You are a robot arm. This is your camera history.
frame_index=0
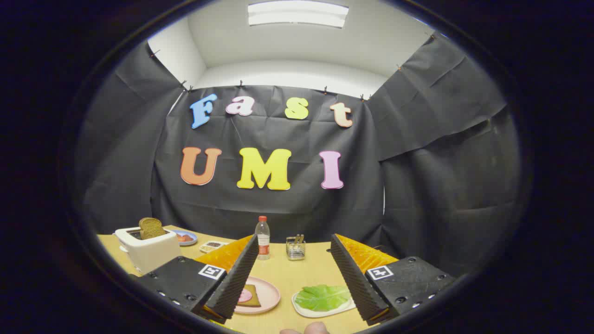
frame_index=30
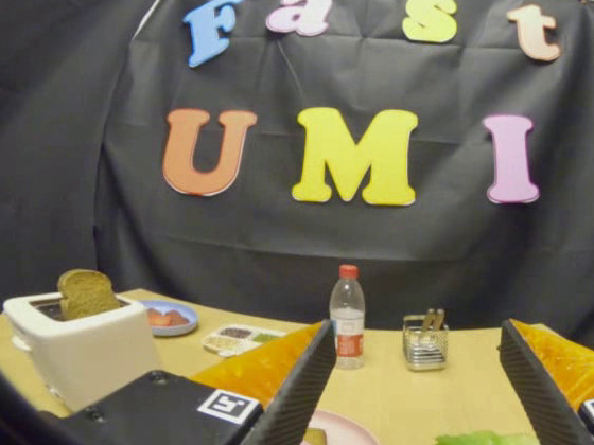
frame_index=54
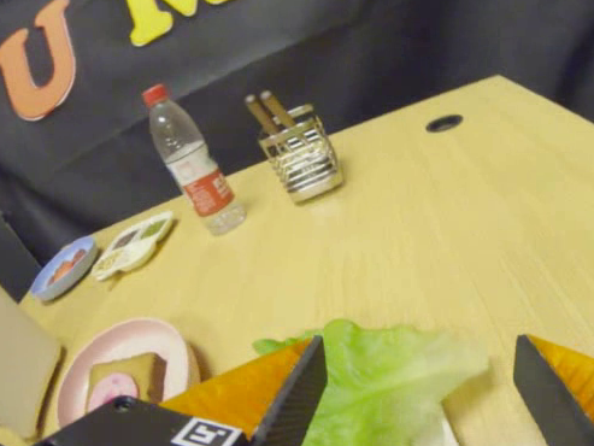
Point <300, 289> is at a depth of fourteen inches.
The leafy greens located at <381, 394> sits eight inches from the camera.
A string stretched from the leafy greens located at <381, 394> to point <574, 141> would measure thirteen inches.
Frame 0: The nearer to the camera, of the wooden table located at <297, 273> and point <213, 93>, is the wooden table located at <297, 273>.
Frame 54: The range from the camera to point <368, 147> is twenty-two inches.
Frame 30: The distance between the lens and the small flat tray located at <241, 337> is twenty-eight inches.
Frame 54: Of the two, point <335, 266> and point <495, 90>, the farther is point <495, 90>.
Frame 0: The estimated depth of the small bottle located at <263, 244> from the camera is twenty inches.
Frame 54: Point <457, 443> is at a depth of six inches.
